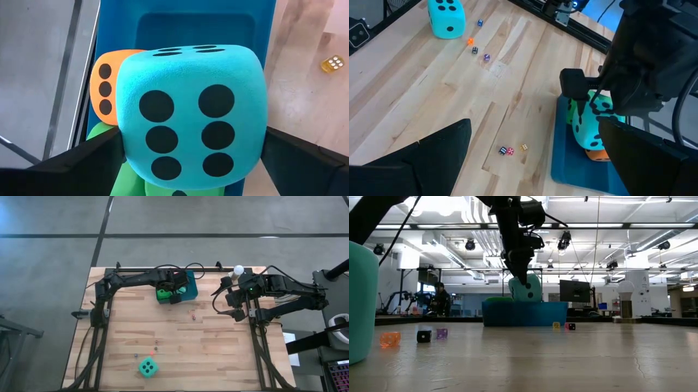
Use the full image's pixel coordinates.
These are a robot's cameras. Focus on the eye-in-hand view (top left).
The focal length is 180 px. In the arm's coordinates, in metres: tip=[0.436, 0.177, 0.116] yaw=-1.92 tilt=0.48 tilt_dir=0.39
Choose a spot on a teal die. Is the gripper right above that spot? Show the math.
Teal die: pixel (126, 147)
Spot straight below the gripper: (192, 130)
Offset right in the picture ≈ -0.030 m
Offset up in the picture ≈ -0.007 m
Picture right, in the arm's axes = (cos(yaw), sin(yaw)) = (cos(-1.92), sin(-1.92)) = (-0.342, -0.940)
Picture up, in the arm's axes = (-sin(yaw), cos(yaw)) = (0.940, -0.342)
Move = offset right * picture right + offset up * picture up = -0.030 * (-0.342, -0.940) + (-0.007) * (0.940, -0.342) = (0.004, 0.031) m
Goal = tip + move = (0.436, 0.177) + (0.004, 0.031) = (0.440, 0.208) m
Length of the move = sqrt(0.004^2 + 0.031^2) = 0.031 m
Lined up (within 0.02 m)? 0.031 >= 0.02, so no
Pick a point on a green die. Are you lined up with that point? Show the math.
Green die: pixel (128, 174)
Spot straight below the gripper: (192, 130)
Offset right in the picture ≈ -0.078 m
Offset up in the picture ≈ -0.057 m
Picture right, in the arm's axes = (cos(yaw), sin(yaw)) = (cos(-1.92), sin(-1.92)) = (-0.342, -0.940)
Picture up, in the arm's axes = (-sin(yaw), cos(yaw)) = (0.940, -0.342)
Move = offset right * picture right + offset up * picture up = -0.078 * (-0.342, -0.940) + (-0.057) * (0.940, -0.342) = (-0.027, 0.093) m
Goal = tip + move = (0.436, 0.177) + (-0.027, 0.093) = (0.409, 0.270) m
Length of the move = sqrt((-0.027)^2 + 0.093^2) = 0.097 m
Lined up (within 0.02 m)? 0.097 >= 0.02, so no
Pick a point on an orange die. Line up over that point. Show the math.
Orange die: pixel (106, 81)
Spot straight below the gripper: (192, 130)
Offset right in the picture ≈ -0.103 m
Offset up in the picture ≈ 0.037 m
Picture right, in the arm's axes = (cos(yaw), sin(yaw)) = (cos(-1.92), sin(-1.92)) = (-0.342, -0.940)
Picture up, in the arm's axes = (-sin(yaw), cos(yaw)) = (0.940, -0.342)
Move = offset right * picture right + offset up * picture up = -0.103 * (-0.342, -0.940) + 0.037 * (0.940, -0.342) = (0.070, 0.084) m
Goal = tip + move = (0.436, 0.177) + (0.070, 0.084) = (0.506, 0.261) m
Length of the move = sqrt(0.070^2 + 0.084^2) = 0.109 m
Lined up before moving (within 0.02 m)? 0.109 >= 0.02, so no
